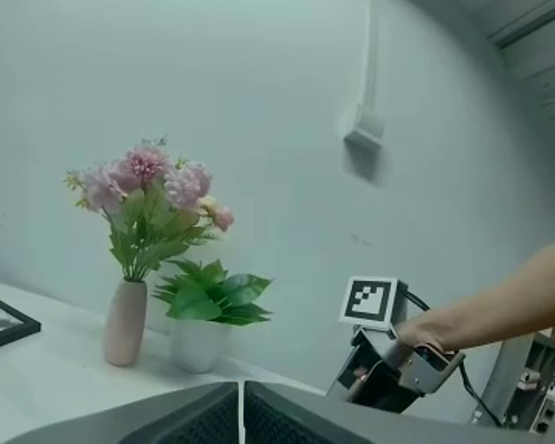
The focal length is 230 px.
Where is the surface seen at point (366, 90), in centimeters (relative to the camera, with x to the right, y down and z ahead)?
(25.7, -37.7, 64.7)

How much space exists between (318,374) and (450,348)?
0.38 meters

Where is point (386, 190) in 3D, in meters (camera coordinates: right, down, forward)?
(0.295, -0.091, 0.632)

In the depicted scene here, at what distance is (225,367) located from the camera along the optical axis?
1.213 feet

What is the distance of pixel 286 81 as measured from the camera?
0.58 meters

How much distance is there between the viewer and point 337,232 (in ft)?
1.86

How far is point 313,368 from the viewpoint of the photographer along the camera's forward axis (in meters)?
0.50

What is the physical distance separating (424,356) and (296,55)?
2.346 feet

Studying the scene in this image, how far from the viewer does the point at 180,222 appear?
306 millimetres

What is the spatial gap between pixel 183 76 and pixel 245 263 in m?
0.46

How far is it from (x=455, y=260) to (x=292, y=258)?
59.2 centimetres

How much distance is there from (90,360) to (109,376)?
4.6cm

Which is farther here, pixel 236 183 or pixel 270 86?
pixel 270 86

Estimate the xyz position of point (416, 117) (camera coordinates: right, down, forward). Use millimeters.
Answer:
(443, -343, 710)

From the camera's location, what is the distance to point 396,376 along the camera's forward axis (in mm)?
237

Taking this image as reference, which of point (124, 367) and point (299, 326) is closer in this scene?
point (124, 367)

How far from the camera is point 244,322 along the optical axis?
1.076 feet

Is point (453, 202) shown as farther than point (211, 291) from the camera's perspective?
Yes

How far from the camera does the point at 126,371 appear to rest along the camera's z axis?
0.24 metres

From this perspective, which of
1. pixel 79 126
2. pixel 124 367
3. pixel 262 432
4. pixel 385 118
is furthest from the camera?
pixel 385 118

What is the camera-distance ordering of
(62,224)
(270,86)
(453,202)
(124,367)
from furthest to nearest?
(453,202)
(270,86)
(62,224)
(124,367)

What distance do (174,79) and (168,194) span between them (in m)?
0.42

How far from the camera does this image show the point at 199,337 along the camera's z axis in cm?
31.2
